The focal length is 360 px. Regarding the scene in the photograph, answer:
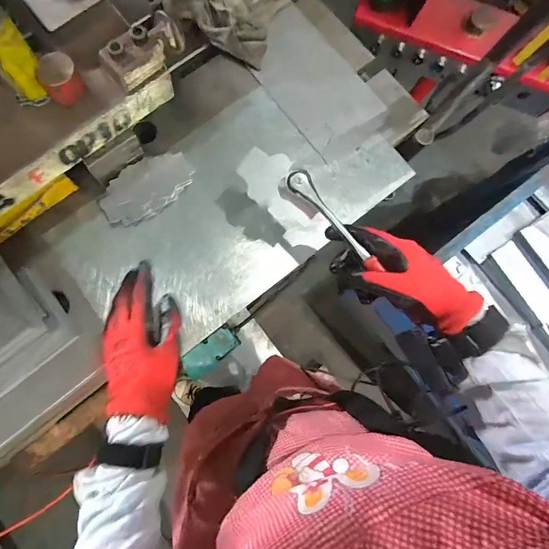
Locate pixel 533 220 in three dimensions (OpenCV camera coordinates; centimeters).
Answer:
(85.1, -18.5, 134.5)

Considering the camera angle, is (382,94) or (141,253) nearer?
(141,253)

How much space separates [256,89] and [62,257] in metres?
0.391

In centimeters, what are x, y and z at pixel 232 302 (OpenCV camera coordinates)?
(-6.4, 4.0, 51.5)

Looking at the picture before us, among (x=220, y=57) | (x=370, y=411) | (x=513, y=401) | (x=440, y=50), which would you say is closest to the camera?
(x=513, y=401)

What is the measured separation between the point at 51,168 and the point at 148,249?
0.539ft

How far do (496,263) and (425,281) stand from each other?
3.585 ft

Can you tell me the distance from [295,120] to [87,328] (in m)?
0.436

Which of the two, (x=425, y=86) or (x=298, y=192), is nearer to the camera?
(x=298, y=192)

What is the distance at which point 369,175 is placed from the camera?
57.0 centimetres

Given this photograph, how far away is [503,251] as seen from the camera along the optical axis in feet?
4.401

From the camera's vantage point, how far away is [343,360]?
4.788ft

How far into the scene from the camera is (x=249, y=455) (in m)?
0.407

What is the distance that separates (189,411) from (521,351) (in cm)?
105.4

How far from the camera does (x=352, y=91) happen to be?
0.583m

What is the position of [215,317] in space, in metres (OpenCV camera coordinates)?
(-0.086, 0.060, 0.504)

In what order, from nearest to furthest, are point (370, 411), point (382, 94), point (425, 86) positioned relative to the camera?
point (370, 411) → point (382, 94) → point (425, 86)

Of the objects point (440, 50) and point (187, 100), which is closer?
point (187, 100)

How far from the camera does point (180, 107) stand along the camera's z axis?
0.549 meters

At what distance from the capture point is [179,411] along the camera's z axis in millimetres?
1212

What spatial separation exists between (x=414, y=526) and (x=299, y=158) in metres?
0.476

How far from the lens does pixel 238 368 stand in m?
1.254

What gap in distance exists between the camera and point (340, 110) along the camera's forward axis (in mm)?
577
